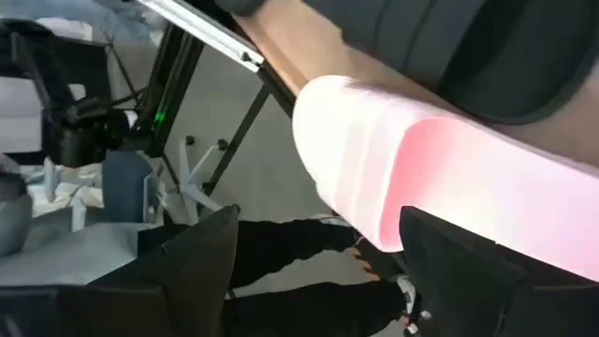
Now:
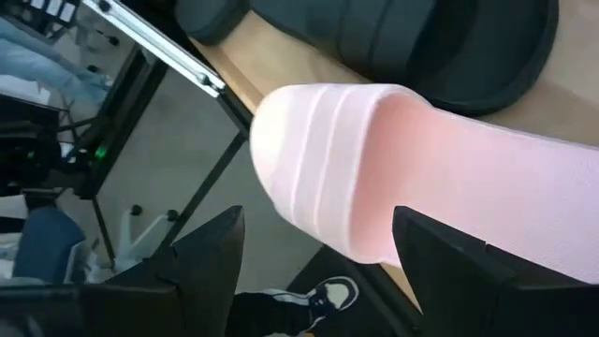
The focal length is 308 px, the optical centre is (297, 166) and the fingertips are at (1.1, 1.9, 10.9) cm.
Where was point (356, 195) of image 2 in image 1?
[387, 197]
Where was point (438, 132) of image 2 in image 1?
[465, 145]
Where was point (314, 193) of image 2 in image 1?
[350, 194]
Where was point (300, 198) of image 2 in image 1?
[340, 194]
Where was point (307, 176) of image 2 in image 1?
[345, 177]
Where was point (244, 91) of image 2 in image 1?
[284, 68]
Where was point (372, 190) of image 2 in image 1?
[401, 193]
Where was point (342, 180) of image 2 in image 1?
[375, 187]
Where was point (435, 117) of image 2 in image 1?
[464, 132]
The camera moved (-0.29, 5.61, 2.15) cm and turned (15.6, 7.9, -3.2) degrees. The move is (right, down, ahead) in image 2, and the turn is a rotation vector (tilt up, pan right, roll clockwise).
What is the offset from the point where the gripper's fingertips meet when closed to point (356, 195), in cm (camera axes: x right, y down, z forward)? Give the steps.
Same point in image 1: (387, 197)
Lens distortion: small
Without the rotation = (387, 197) rotated by (-15.6, -7.9, 3.2) degrees = (342, 288)
Disparity in y = 288 - 195 = 93 px
Pixels from centre = 288 - 166 = 122 px
Depth = (focal length * move down - pixels from centre * move ahead) / disparity = (308 * 5.61 - 122 * 2.15) / 93 = (1727.88 - 262.3) / 93 = 1465.58 / 93 = 15.8 cm
Right of the camera = (x - centre x) * depth / focal length = (356 - 297) * 15.8 / 308 = 3.0 cm
Down from the camera = (y - centre y) * depth / focal length = (195 - 166) * 15.8 / 308 = 1.5 cm
From the fingertips = (right, down, depth) - fingertips = (3.0, 1.5, 15.8) - (1.1, 1.9, 10.9) = (1.9, -0.4, 4.9) cm
Would the fingertips close on that exact spot? no
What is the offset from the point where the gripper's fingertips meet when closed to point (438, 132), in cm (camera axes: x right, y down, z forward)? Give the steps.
Same point in image 1: (465, 145)
Lens distortion: small
Without the rotation = (465, 145) rotated by (-15.6, -7.9, 3.2) degrees = (415, 237)
Disparity in y = 237 - 132 = 105 px
Pixels from centre = 237 - 166 = 71 px
Depth = (focal length * move down - pixels from centre * move ahead) / disparity = (308 * 5.61 - 71 * 2.15) / 105 = (1727.88 - 152.65) / 105 = 1575.23 / 105 = 15.0 cm
Right of the camera = (x - centre x) * depth / focal length = (438 - 297) * 15.0 / 308 = 6.9 cm
Down from the camera = (y - centre y) * depth / focal length = (132 - 166) * 15.0 / 308 = -1.7 cm
From the fingertips = (right, down, depth) - fingertips = (6.9, -1.7, 15.0) - (1.1, 1.9, 10.9) = (5.8, -3.6, 4.1) cm
Would the fingertips close on that exact spot? no
